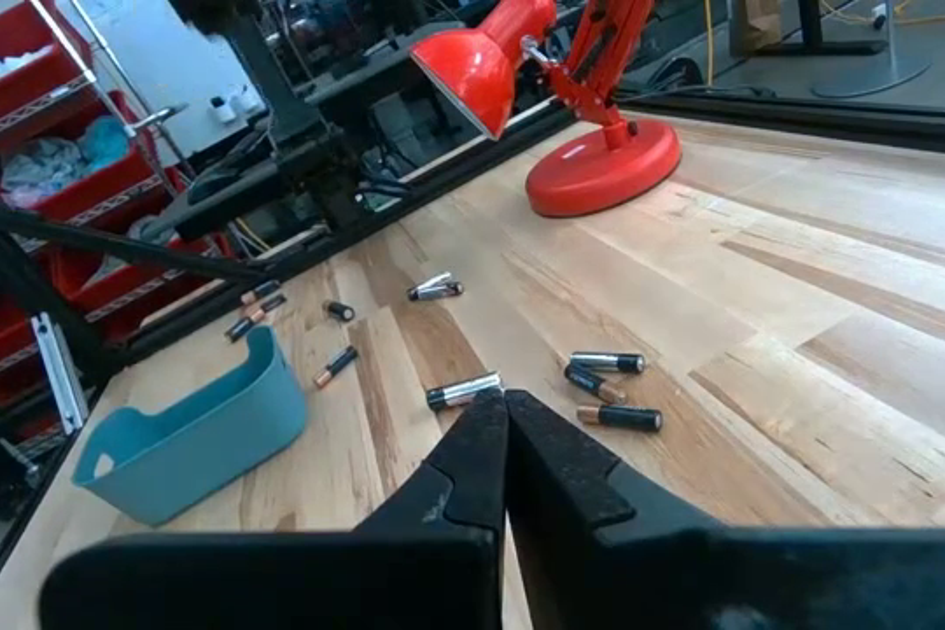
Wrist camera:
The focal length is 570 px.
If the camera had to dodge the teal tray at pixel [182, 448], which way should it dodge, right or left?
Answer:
right
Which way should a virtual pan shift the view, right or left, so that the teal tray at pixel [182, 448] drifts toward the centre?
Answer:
left
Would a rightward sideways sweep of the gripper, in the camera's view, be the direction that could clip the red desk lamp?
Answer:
yes
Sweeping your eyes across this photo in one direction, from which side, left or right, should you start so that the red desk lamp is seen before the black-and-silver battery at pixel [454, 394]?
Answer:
right
